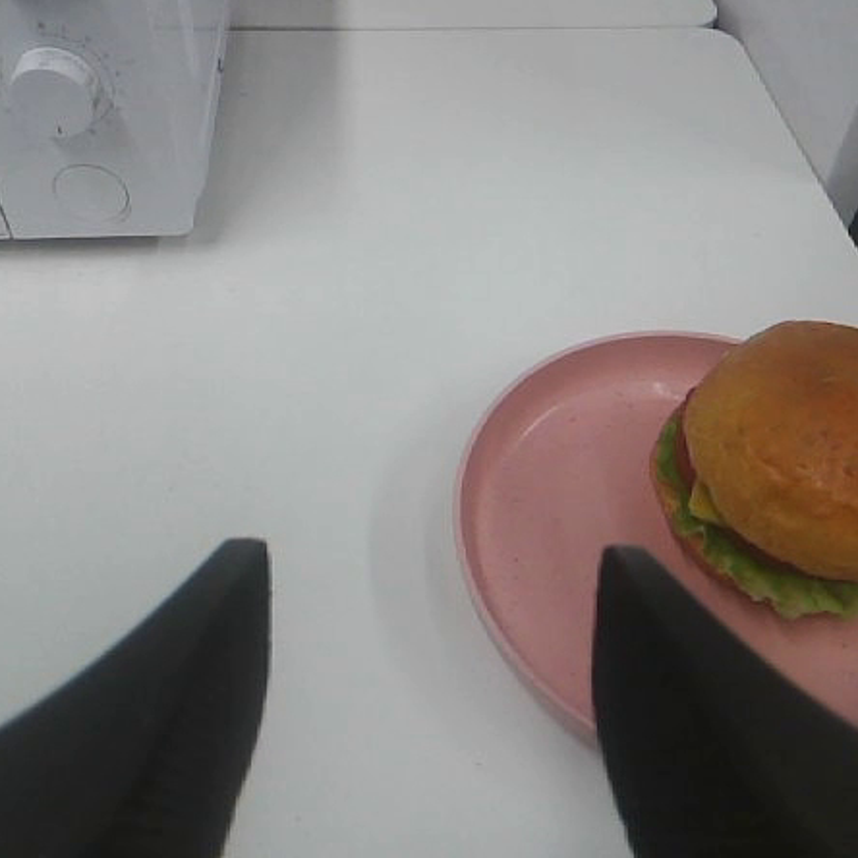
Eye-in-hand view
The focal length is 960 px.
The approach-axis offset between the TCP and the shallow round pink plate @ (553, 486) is 27cm.
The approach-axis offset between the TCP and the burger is 19cm.
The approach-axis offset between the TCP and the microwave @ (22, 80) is 34cm.
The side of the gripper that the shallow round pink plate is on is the right.
